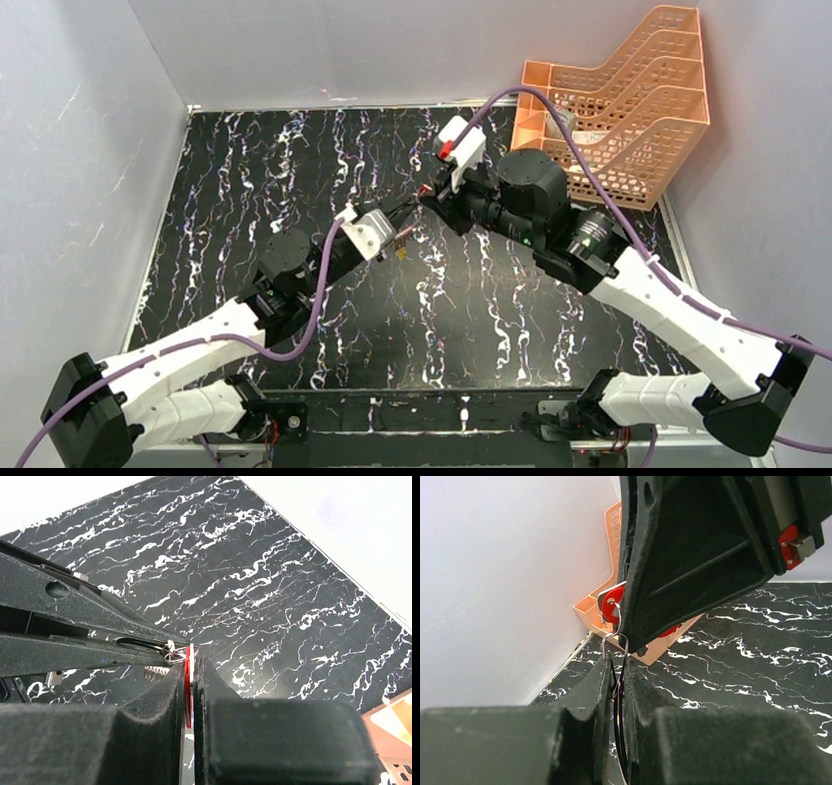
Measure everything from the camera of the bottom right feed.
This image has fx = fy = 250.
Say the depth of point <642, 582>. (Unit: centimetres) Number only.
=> 11.3
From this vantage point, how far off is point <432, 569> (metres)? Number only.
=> 0.523
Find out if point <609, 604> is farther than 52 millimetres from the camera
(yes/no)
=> yes
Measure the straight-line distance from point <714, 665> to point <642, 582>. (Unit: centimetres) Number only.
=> 44.5
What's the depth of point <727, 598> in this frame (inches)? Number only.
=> 4.7
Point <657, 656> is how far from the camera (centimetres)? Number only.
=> 59.0
